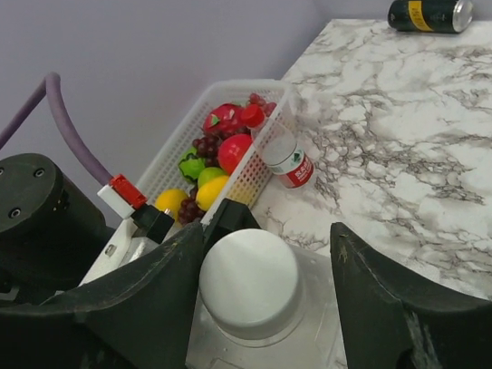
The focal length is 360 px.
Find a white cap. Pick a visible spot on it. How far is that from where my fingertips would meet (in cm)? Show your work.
Where the fingertips would meet: at (265, 231), depth ≈ 14.9 cm
White cap: at (251, 286), depth ≈ 12.9 cm
Forward = object depth - fingertip depth = 12.9 - 14.9 = -2.0 cm
Right of the fingertips ≈ -0.5 cm
Down from the fingertips ≈ 1.8 cm
Distance = √(forward² + right² + down²) = √((-2.0)² + (-0.5)² + 1.8²) = 2.7 cm
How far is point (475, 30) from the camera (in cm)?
61.4
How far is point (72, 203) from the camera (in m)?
0.208
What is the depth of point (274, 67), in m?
0.884
